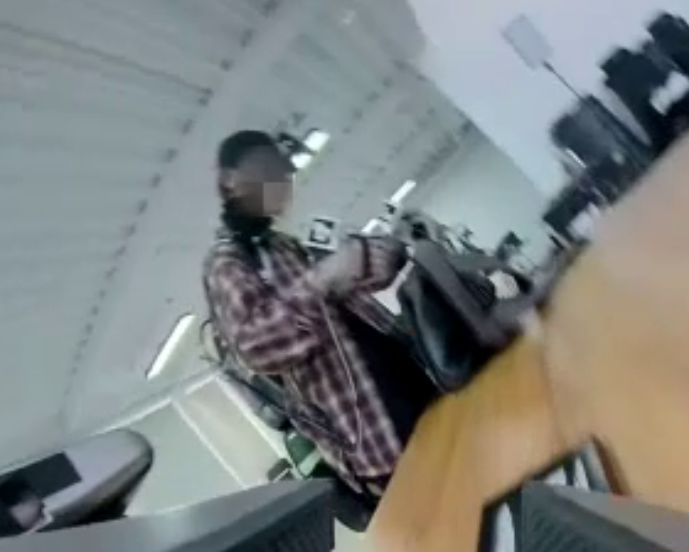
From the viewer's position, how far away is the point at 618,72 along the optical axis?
8.244 ft

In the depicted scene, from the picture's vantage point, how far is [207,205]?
343.8 centimetres

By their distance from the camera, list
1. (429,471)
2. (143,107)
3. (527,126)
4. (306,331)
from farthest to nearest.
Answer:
(527,126) → (143,107) → (306,331) → (429,471)

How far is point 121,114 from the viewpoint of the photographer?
2123mm

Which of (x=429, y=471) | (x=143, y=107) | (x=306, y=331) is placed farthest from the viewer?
(x=143, y=107)

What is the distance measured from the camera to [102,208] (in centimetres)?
251.7

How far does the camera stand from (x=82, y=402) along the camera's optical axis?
3.643 m

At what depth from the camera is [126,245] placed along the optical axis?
2975mm

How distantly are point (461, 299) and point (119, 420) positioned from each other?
495.5 centimetres

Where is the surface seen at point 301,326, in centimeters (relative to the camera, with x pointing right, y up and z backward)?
(-8.4, -9.7, -72.0)

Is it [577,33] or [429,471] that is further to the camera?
[577,33]

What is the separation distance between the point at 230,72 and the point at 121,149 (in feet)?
2.851

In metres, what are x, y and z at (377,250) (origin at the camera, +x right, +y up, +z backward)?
(0.064, 0.051, -0.730)

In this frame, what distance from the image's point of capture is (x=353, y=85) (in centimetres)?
345.1

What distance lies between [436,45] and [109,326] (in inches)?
157.14

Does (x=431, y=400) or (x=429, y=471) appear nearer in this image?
(x=429, y=471)

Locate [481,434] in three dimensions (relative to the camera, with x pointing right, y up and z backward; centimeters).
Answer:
(17.3, -20.8, -43.5)

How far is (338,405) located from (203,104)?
249.1 cm

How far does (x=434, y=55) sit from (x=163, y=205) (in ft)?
8.955

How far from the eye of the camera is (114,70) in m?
1.869

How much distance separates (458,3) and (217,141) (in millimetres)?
2573

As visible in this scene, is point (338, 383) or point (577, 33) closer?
point (338, 383)

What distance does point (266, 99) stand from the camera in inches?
114.22
